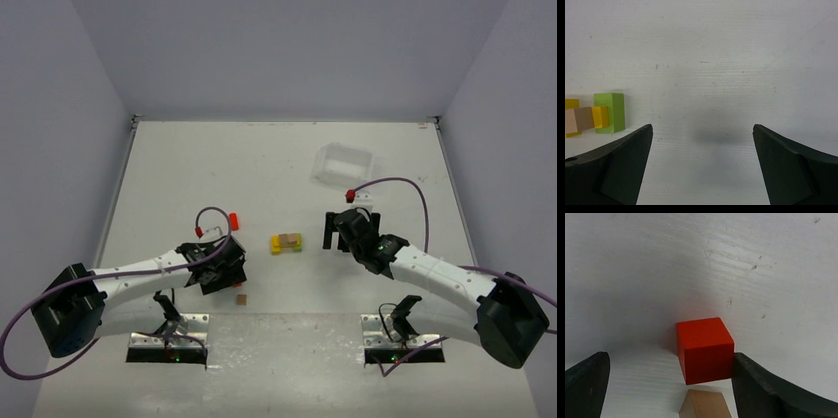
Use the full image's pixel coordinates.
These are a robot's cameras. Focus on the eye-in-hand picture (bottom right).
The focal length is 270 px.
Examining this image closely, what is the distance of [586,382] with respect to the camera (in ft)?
0.364

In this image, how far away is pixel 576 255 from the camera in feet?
0.386

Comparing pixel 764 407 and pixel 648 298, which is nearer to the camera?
pixel 764 407

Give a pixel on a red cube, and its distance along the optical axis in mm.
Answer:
(705, 349), 132 mm

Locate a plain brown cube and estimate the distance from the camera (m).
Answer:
(707, 417), 0.161 m

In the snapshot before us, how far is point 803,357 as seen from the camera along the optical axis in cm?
18.5

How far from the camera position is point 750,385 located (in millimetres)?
110

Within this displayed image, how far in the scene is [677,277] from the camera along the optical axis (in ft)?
0.440

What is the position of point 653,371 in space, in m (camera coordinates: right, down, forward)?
(-0.029, 0.034, 0.162)

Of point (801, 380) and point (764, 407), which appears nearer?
point (764, 407)

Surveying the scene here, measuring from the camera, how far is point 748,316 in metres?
0.157

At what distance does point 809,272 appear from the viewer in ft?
0.494

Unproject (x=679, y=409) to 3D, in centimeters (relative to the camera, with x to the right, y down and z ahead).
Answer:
(-1.5, 6.6, 18.5)

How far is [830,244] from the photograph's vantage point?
5.71 inches

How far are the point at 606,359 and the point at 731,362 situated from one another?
66mm

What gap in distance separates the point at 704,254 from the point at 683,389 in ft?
0.297

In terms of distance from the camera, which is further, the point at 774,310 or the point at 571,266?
the point at 774,310

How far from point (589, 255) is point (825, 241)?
11.6cm

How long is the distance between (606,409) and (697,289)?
0.326 feet
